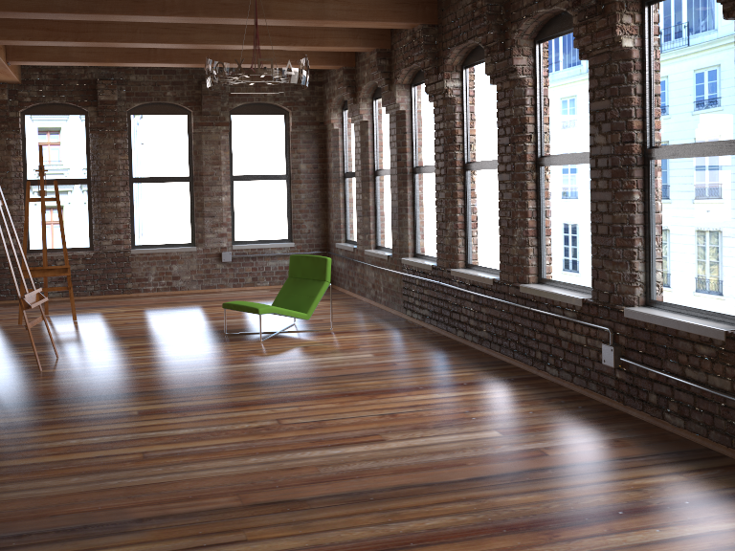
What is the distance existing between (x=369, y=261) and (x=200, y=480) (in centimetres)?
675

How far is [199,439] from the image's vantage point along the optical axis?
5.27 meters

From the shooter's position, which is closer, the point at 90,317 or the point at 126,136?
the point at 90,317

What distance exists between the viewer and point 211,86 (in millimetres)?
6570

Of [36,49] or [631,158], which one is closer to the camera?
[631,158]

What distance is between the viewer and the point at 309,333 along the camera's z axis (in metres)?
8.96

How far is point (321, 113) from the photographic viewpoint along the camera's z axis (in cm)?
1291

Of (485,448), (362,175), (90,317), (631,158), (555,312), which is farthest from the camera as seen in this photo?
(362,175)

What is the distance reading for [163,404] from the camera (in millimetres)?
6138

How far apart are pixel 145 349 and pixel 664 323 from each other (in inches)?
195

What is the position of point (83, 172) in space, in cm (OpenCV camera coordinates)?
(-414, -150, 1218)

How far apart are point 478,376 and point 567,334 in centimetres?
83

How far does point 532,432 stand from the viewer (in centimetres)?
529

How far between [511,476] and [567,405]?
5.04ft

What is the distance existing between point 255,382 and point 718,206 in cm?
366

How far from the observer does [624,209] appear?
5.67 meters

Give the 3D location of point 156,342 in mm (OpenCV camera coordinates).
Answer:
(-2132, 679, 8572)

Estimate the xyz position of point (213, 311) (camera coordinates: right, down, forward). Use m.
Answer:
(-1.94, 0.45, 10.69)

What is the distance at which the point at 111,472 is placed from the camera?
469 centimetres

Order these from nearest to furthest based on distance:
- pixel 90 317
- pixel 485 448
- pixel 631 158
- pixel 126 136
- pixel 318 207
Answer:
1. pixel 485 448
2. pixel 631 158
3. pixel 90 317
4. pixel 126 136
5. pixel 318 207

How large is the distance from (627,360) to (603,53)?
2.06 m

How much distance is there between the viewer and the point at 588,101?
20.6 feet
